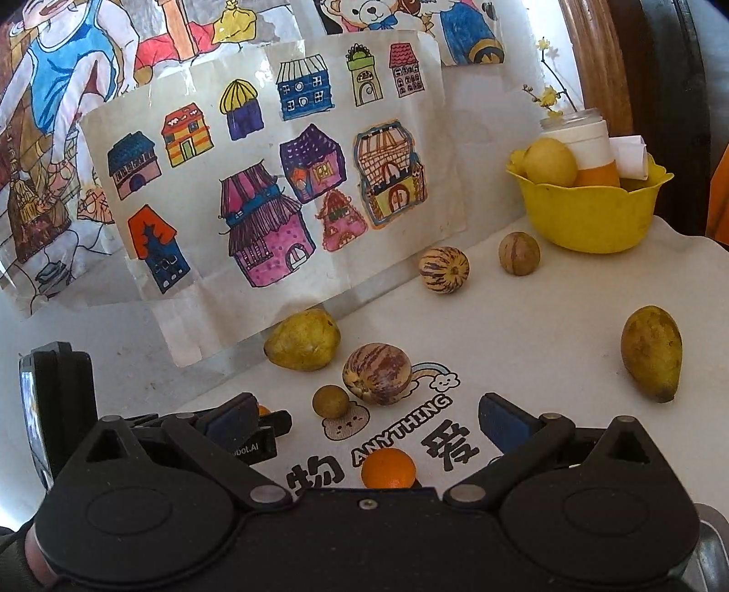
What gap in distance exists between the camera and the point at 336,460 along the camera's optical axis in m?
0.234

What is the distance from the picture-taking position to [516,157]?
0.386 meters

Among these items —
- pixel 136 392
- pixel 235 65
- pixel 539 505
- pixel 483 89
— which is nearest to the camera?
pixel 539 505

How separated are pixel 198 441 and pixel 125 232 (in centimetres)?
25.3

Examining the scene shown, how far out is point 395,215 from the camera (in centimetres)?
35.2

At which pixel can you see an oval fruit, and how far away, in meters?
(652, 353), 0.170 meters

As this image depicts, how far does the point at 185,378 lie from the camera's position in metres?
0.321

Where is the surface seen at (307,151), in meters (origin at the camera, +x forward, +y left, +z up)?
(0.284, 0.054, 0.148)

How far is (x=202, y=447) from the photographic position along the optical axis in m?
0.070

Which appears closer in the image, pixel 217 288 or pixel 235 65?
pixel 235 65

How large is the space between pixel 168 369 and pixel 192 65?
0.973ft

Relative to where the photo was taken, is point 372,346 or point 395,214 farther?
point 395,214

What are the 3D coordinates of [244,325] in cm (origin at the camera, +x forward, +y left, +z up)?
(31.6, 11.9, -1.0)

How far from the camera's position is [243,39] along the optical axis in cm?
21.5

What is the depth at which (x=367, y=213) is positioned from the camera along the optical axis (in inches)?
13.18

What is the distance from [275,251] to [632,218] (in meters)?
0.371

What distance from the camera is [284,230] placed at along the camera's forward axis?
308mm

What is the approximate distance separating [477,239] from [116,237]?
41.4cm
